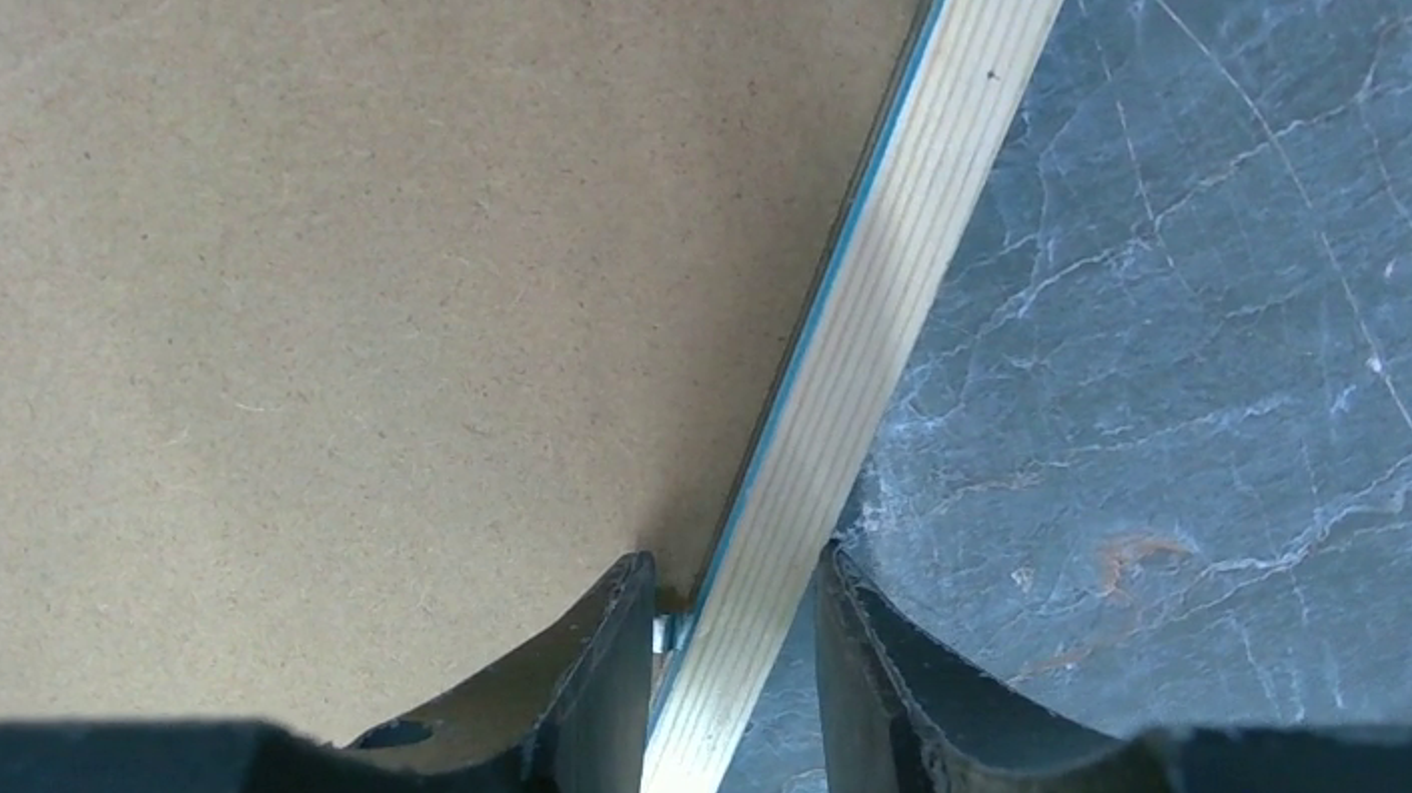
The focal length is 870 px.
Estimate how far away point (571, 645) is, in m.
0.10
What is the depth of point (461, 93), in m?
0.14
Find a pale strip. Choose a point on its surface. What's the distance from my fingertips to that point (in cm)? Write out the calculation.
Where the fingertips would meet: at (731, 569), depth ~ 15.0 cm
Pale strip: at (966, 137), depth ~ 13.7 cm
Ahead = object depth - fingertip depth = 13.7 - 15.0 = -1.3 cm
Right of the fingertips ~ 3.7 cm
Down from the fingertips ~ -7.0 cm
Distance = sqrt(ahead**2 + right**2 + down**2) = sqrt((-1.3)**2 + 3.7**2 + (-7.0)**2) = 8.0 cm
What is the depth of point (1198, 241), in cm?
14.7
